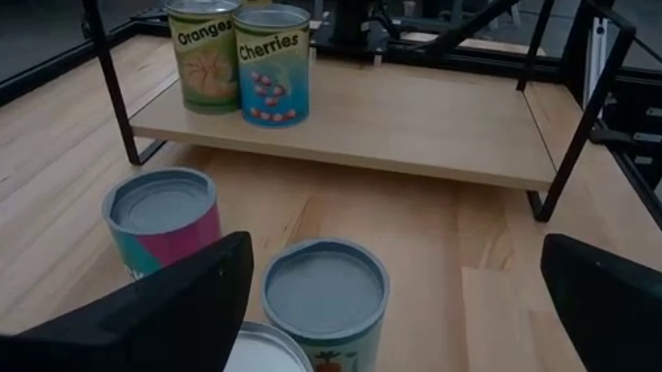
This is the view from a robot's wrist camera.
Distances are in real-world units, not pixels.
How far is point (510, 220) from point (340, 80)?
Approximately 0.26 m.
Camera distance of point (382, 22)?
Point (382, 22) sits about 0.72 m away.
If I drew a straight line from point (189, 22) to point (627, 224), how long would it be?
~0.44 m
How far away does point (340, 80) sit from the point where this was shot?
It's about 0.51 m away.
what is distance of point (189, 22) to the camera
Depth: 0.38 m.
What is the depth value of point (510, 220)?
0.38 m, roughly.
Give the 3D distance separating point (243, 169) and point (631, 208).
I get 0.39 m.
I'd like the distance from the camera to point (631, 208).
About 0.40 m.
